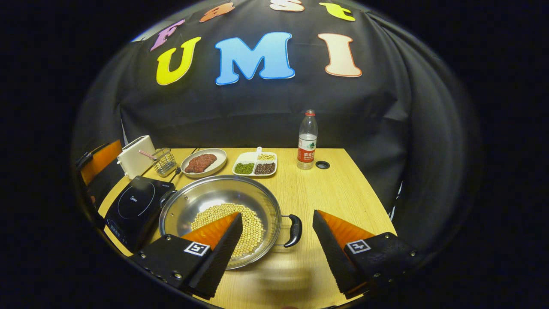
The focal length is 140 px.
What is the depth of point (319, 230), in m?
0.12
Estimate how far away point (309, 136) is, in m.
0.42
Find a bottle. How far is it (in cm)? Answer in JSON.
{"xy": [307, 128], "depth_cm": 41.7}
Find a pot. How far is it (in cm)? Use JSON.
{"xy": [216, 190], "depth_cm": 33.8}
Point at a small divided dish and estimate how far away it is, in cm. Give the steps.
Position in the image: (248, 158)
Opposite edges: (235, 161), (277, 161)
Apparent span = 277 - 235 = 42 px
Real span ≈ 16.4 cm
Depth = focal length · real span / apparent span = 140 · 16.4 / 42 = 54.7 cm
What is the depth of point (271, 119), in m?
0.58
